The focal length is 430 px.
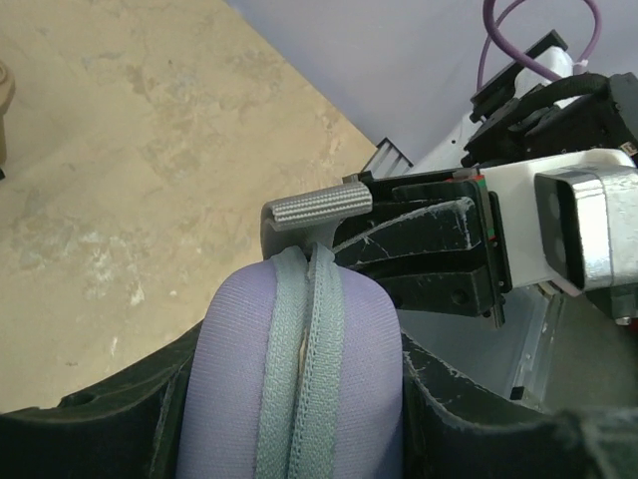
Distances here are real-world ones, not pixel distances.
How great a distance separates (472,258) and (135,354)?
504mm

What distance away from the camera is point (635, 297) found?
0.499 feet

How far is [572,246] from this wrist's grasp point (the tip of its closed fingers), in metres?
0.099

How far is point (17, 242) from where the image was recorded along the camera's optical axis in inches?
21.46

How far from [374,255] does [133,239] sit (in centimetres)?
50.3

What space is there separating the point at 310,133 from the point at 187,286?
394 mm

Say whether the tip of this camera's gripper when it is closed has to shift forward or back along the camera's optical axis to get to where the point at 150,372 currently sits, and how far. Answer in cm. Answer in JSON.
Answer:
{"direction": "back", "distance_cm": 6.2}

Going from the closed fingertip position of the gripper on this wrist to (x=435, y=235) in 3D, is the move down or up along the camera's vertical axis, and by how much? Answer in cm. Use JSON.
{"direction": "up", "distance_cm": 2.8}

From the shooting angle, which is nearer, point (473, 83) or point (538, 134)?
point (538, 134)

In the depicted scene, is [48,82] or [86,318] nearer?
[86,318]

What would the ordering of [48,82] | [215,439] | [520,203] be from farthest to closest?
1. [48,82]
2. [520,203]
3. [215,439]

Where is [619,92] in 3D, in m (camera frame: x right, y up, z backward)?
(0.150, 0.073, -0.208)

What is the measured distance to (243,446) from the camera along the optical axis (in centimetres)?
7.0

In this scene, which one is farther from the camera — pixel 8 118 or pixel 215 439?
pixel 8 118

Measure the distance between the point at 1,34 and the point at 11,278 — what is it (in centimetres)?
37.1

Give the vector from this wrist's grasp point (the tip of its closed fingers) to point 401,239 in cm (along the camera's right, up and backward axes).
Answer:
(4.2, 2.5, -4.7)

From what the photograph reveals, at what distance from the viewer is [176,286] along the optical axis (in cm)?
61.8

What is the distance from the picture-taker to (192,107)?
741 mm

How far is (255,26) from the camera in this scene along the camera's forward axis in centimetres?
89.1

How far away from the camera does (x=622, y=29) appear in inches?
24.66

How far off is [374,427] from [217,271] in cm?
60.3

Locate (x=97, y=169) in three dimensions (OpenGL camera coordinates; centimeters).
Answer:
(-32.0, 10.1, -62.5)

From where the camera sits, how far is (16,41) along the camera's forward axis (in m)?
0.637

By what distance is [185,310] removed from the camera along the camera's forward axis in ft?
2.006

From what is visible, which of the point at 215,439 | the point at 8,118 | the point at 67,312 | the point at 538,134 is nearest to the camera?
the point at 215,439

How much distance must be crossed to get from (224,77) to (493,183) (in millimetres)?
710

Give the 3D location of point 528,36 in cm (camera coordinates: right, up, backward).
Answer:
(34.2, 33.1, -68.7)
